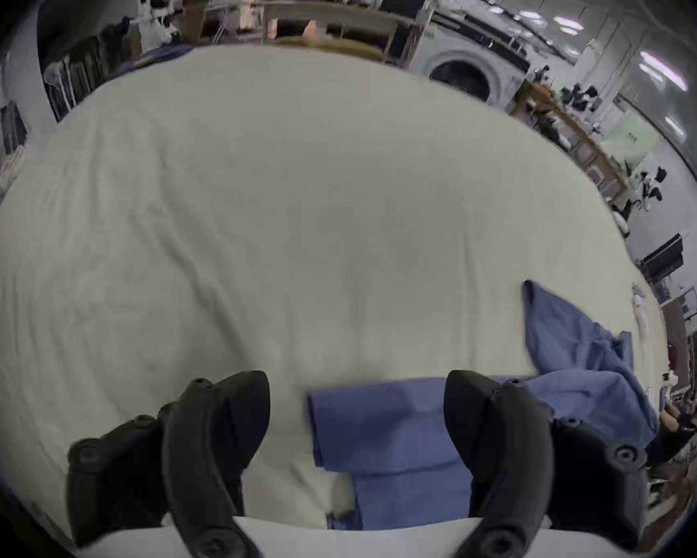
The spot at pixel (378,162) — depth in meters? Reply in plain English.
Along the camera's viewing axis, the spot at pixel (378,162) is 0.235 m out.
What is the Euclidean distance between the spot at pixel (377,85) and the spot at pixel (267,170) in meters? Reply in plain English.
Measured point to point, the spot at pixel (377,85) and the spot at pixel (267,170) are 0.356 m apart.
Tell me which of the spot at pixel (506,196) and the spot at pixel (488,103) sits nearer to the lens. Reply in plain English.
In the depth comparison of the spot at pixel (506,196) and the spot at pixel (488,103), the closer one is the spot at pixel (506,196).
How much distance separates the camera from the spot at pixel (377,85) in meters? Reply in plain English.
The spot at pixel (377,85) is at a depth of 0.355 m.
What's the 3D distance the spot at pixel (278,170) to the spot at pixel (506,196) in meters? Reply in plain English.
Measured point to point, the spot at pixel (278,170) and the spot at pixel (506,196) are 0.314 m apart.
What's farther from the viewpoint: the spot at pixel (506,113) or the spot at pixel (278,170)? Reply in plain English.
Out of the spot at pixel (506,113) and the spot at pixel (278,170), the one further from the camera is the spot at pixel (506,113).
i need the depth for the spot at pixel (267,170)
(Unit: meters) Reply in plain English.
The z-distance from the camera to the spot at pixel (267,170) is 0.198 m.
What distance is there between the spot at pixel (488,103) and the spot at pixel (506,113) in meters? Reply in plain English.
The actual distance between the spot at pixel (488,103) and the spot at pixel (506,113) is close to 0.161 m.
